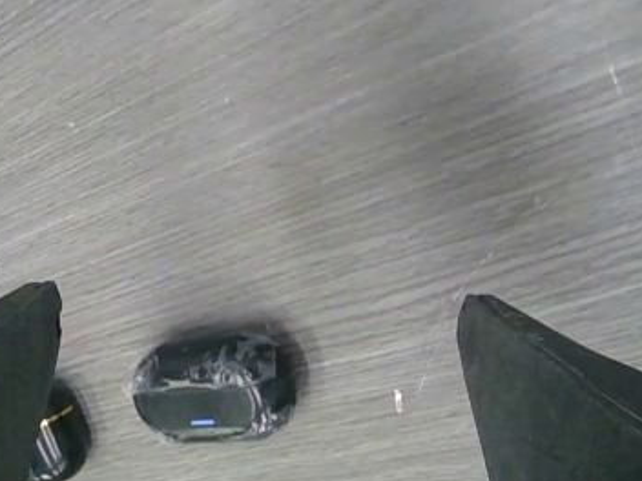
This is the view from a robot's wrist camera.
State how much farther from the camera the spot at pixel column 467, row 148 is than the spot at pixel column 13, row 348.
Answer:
10.4 cm
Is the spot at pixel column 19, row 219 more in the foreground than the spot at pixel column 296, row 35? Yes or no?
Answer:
no
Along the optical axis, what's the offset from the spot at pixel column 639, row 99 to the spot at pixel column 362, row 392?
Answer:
5.1 cm
